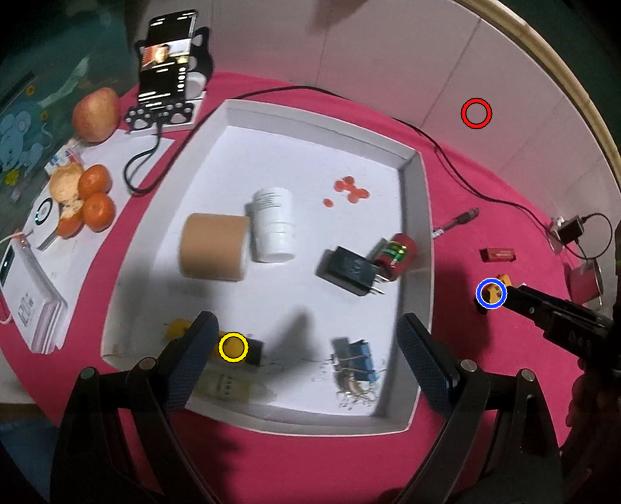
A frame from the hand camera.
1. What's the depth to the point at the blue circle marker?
The depth is 9.0 in.
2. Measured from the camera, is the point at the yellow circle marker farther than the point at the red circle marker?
No.
